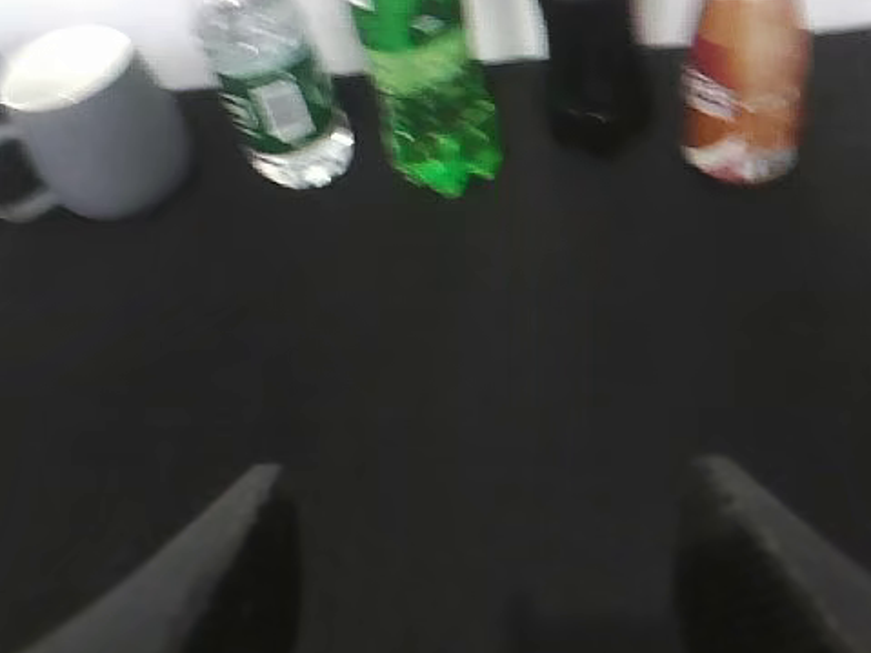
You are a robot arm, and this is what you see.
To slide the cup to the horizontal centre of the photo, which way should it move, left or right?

right

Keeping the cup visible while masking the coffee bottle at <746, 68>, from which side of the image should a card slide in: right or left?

right

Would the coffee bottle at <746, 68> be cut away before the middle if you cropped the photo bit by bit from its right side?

yes

